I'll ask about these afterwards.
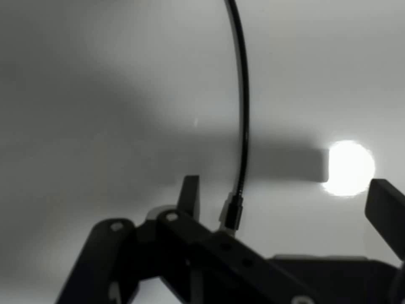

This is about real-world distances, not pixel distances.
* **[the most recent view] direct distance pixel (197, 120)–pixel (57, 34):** 3.4 inches
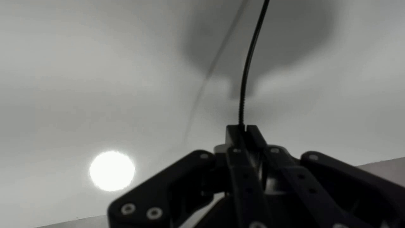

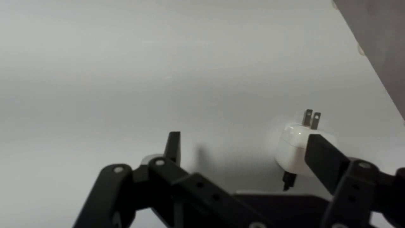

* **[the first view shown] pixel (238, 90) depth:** 7.0 inches
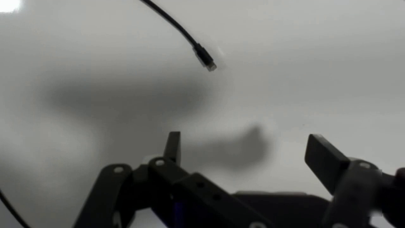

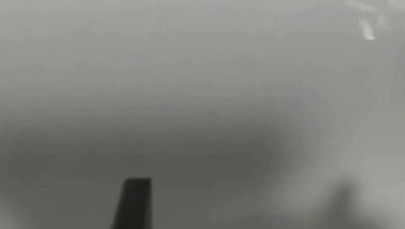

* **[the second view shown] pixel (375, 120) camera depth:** 9.9 inches
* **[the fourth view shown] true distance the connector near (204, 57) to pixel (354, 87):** 5.3 inches
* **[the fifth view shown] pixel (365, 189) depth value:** 9.6 inches
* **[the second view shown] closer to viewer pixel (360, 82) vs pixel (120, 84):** pixel (120, 84)
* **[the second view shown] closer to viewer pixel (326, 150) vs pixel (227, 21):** pixel (227, 21)
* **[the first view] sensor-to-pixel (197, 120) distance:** 7.1 inches
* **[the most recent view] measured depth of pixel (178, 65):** 8.9 inches
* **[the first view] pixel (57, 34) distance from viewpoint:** 6.8 inches
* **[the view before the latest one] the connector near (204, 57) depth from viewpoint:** 7.9 inches
